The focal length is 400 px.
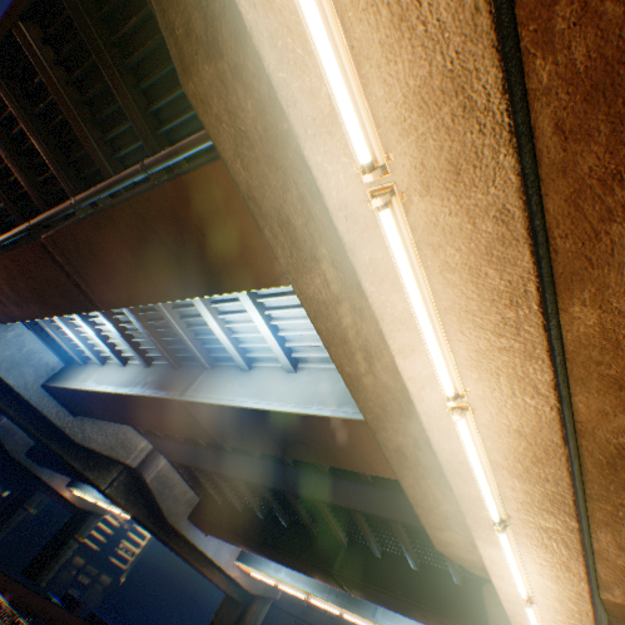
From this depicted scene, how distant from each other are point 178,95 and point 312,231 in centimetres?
462

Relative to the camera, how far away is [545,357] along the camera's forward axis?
3.35 meters

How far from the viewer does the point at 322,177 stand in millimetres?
3308

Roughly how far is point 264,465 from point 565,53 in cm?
1932

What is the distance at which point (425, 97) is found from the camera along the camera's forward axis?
102 inches

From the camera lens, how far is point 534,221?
2.95m

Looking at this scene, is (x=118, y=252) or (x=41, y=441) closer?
(x=118, y=252)

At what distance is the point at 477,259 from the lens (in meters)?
3.10

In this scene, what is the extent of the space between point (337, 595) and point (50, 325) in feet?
64.9

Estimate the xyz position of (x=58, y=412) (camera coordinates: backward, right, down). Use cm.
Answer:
(-1880, -1164, 465)

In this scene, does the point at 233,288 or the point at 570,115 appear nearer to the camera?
the point at 570,115

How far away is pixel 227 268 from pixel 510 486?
17.6 ft

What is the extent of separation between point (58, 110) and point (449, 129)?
9753mm

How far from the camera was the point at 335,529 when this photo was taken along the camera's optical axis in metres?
17.2

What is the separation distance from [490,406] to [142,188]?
735 centimetres

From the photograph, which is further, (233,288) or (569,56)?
(233,288)

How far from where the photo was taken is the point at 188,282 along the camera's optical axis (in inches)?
309

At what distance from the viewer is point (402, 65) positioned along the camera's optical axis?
254 cm

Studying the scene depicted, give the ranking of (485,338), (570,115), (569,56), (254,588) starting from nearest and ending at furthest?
1. (569,56)
2. (570,115)
3. (485,338)
4. (254,588)

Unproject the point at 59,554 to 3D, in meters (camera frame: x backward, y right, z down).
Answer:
(-41.61, -26.09, 25.09)

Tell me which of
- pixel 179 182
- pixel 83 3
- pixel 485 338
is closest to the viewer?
pixel 485 338

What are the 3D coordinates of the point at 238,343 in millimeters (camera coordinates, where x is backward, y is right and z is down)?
(-11401, -2062, 906)

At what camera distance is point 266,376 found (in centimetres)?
1095
